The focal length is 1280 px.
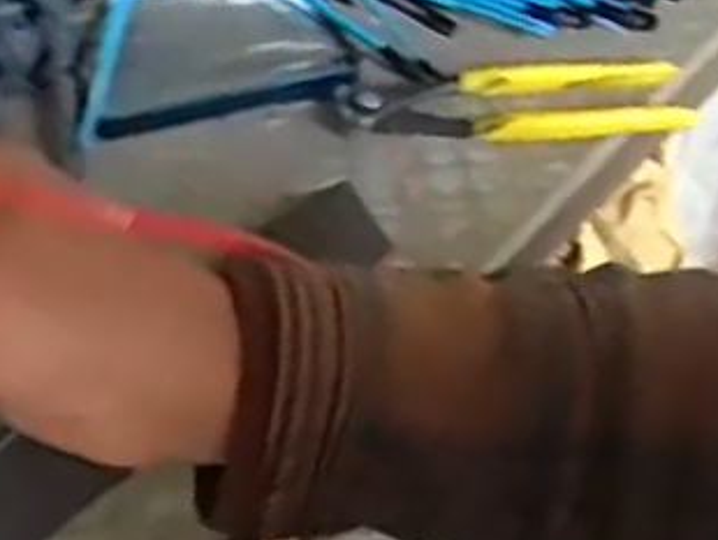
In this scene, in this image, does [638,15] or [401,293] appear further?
[638,15]

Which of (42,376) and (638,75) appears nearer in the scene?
(42,376)

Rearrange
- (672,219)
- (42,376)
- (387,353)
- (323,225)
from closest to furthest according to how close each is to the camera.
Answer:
(42,376) → (387,353) → (323,225) → (672,219)

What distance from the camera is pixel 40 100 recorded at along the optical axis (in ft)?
1.94

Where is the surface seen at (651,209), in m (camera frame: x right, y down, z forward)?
(0.248, -0.051, 1.074)

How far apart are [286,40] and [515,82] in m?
0.11

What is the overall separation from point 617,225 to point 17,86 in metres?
0.60

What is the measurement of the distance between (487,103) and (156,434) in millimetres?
313

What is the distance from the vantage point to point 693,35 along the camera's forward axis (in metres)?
0.63

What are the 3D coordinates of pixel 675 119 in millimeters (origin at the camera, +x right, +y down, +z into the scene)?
(147, -70, 586)

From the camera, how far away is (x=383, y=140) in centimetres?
57.8

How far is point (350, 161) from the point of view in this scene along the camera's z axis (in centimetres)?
56.9

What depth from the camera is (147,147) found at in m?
0.57

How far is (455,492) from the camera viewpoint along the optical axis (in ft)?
1.11

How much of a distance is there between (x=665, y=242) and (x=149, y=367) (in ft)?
2.77

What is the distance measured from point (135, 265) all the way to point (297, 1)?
1.151 ft

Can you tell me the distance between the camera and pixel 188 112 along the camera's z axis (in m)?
0.58

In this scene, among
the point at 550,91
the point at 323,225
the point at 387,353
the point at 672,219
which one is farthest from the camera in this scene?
the point at 672,219

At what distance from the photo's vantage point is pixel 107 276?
305 mm

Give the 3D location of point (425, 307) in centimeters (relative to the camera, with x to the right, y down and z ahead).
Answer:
(1.7, 1.0, 33.9)

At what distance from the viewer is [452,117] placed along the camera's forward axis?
1.928 feet

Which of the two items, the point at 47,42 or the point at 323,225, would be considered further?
the point at 47,42

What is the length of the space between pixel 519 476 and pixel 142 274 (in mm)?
111
